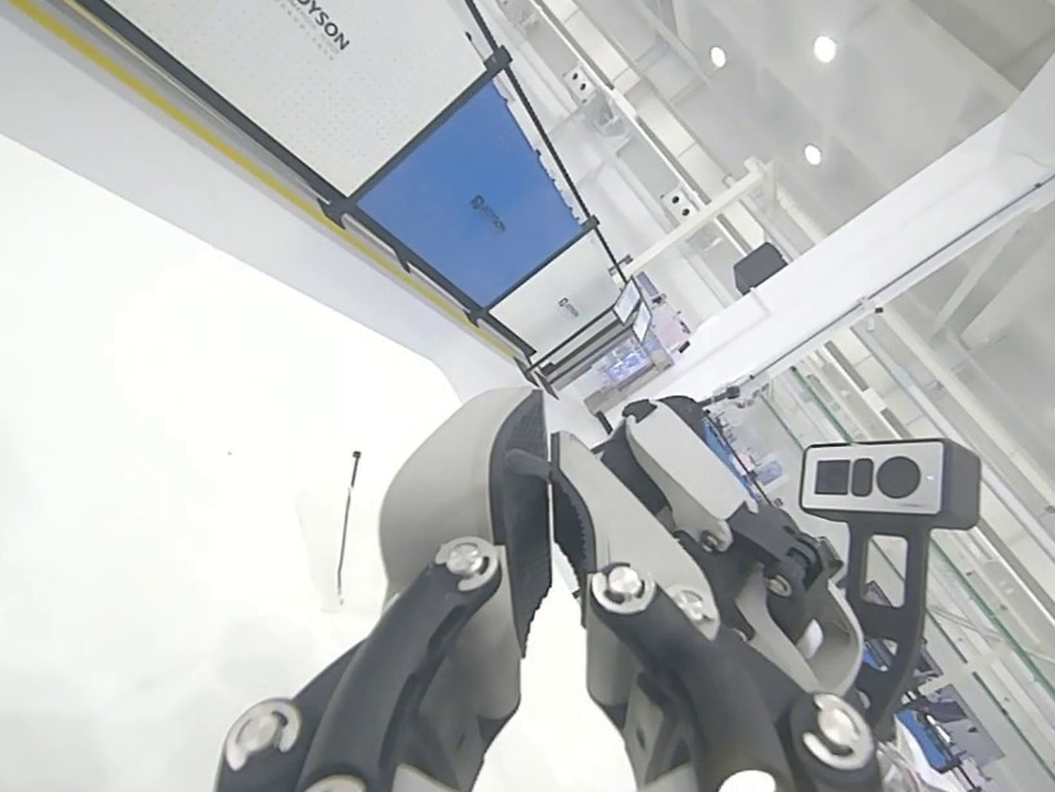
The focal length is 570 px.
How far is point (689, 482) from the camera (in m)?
0.19
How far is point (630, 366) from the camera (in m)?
4.54
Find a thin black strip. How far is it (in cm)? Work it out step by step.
Pixel: (501, 58)
Opposite edges: (360, 199), (505, 53)
Span in pixels = √((505 − 360)² + (199 − 53)²) = 206 px
Real span ≈ 82.0 cm
Depth = focal length × real span / span in pixels = 570 × 82.0 / 206 = 226.9 cm
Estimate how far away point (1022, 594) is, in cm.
490.1
